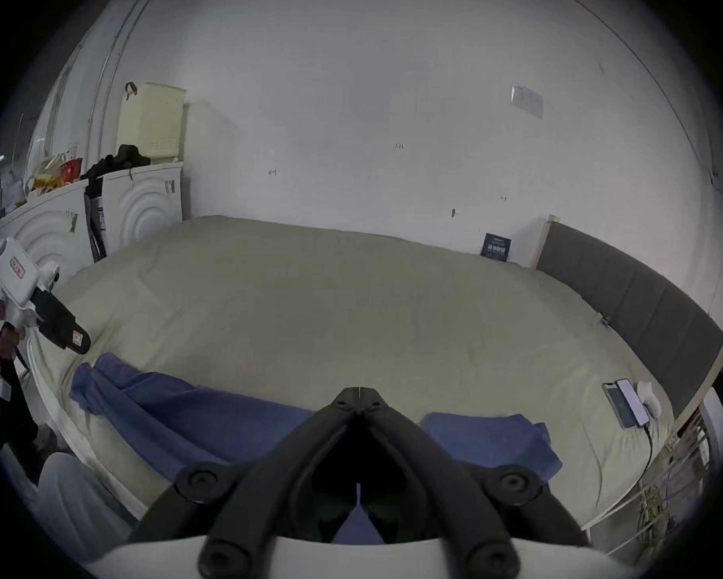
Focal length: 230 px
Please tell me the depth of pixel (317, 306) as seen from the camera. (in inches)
17.9
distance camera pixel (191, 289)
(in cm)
43.1
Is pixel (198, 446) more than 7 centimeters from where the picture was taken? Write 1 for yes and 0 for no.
1
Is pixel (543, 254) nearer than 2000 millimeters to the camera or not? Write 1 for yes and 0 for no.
1
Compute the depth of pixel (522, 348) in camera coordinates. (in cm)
41.1
